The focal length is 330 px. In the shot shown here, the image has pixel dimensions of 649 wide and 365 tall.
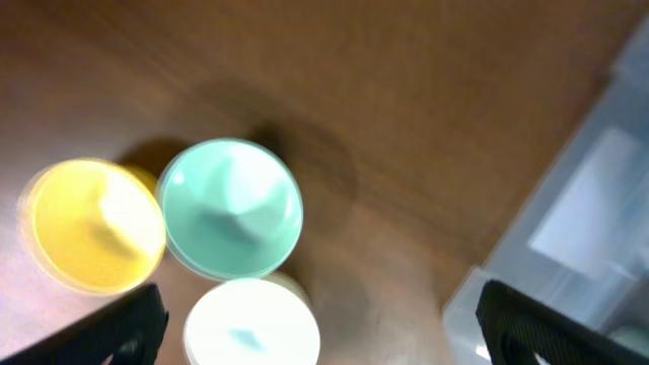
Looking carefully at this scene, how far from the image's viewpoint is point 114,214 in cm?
32.5

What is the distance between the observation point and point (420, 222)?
0.312 meters

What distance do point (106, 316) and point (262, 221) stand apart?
9.66 inches

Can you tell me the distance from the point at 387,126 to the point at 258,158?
12.0 centimetres

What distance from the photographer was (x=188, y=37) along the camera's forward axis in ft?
0.960

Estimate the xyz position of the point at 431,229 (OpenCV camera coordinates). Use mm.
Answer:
(100, 44, 312)

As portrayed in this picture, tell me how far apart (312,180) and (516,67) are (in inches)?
8.05

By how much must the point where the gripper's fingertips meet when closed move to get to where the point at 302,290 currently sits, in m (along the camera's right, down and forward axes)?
(-0.022, 0.074, 0.235)

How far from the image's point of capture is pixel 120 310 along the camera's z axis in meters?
0.076

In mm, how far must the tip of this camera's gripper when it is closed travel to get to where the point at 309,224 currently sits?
223

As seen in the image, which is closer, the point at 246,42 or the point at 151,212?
the point at 246,42

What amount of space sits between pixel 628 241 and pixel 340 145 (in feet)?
0.919

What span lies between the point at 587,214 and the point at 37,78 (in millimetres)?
528

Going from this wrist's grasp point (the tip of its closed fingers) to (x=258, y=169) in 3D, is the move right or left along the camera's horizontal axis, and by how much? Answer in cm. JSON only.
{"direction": "left", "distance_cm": 6.1}

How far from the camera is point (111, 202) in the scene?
0.323 meters

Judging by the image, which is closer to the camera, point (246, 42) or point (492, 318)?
point (492, 318)

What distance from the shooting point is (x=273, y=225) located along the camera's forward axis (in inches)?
12.43

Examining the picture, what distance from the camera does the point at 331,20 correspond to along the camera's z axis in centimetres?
28.4

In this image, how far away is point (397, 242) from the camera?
1.038 feet

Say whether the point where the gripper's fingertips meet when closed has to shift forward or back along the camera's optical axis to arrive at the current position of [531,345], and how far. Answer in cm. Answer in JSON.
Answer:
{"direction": "back", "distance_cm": 2.2}

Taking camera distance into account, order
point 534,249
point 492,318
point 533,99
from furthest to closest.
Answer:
point 534,249, point 533,99, point 492,318

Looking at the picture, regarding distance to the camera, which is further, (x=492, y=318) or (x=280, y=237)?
(x=280, y=237)

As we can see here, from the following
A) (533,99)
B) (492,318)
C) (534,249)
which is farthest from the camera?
(534,249)

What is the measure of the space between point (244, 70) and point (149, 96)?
0.094 m

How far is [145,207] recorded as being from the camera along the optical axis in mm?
321

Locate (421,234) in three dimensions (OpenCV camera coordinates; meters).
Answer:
(0.091, 0.049, 0.314)

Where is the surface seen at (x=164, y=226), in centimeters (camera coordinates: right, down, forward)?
(-13.9, 3.7, 28.4)
